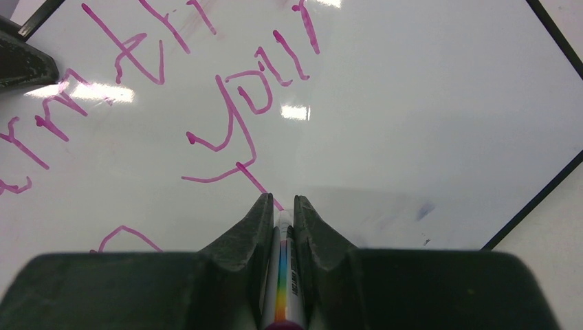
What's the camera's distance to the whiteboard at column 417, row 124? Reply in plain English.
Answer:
It's about 18.6 cm away.
